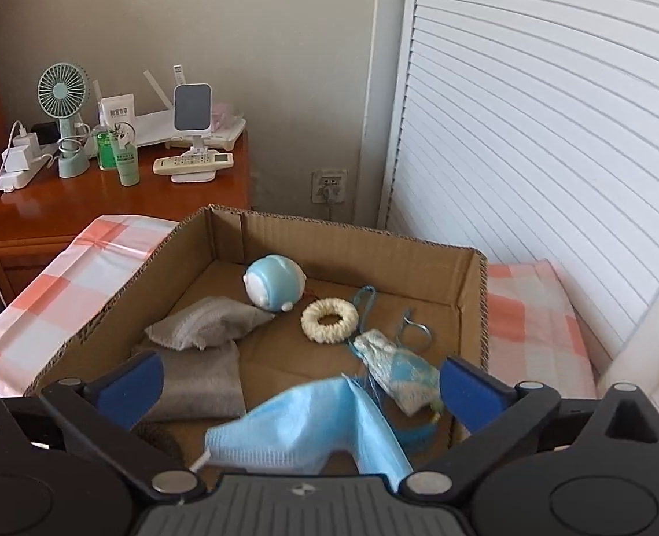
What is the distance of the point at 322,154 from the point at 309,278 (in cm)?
65.3

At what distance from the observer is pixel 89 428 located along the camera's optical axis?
2.82 inches

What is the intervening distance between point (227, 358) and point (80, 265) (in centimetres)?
23.0

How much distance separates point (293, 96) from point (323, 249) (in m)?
0.626

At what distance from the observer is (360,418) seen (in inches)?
9.20

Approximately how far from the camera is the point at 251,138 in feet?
3.048

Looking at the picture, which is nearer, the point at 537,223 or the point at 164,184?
the point at 537,223

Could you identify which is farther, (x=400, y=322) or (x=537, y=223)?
(x=537, y=223)

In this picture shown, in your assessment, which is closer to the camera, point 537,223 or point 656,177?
point 656,177

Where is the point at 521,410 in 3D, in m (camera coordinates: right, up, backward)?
(0.042, -0.031, -0.085)

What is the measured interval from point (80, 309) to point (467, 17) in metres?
0.650

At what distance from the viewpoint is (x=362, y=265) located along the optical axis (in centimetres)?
37.5

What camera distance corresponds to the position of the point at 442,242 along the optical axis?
0.750 metres

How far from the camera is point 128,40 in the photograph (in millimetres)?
728

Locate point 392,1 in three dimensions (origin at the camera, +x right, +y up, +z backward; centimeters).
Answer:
(13.7, 54.8, -76.5)

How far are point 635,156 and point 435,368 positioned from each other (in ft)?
0.872

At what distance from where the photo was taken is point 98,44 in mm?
714

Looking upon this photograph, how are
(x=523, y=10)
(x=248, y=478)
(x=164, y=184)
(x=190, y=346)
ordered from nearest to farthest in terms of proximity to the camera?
(x=248, y=478) < (x=190, y=346) < (x=523, y=10) < (x=164, y=184)

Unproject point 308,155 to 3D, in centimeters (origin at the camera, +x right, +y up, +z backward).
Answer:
(-4.9, 26.1, -98.5)

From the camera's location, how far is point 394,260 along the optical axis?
1.199 ft

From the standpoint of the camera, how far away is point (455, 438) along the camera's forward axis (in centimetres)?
25.5

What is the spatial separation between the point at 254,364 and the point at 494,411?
0.770 ft

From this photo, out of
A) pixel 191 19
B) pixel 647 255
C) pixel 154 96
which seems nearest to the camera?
pixel 647 255
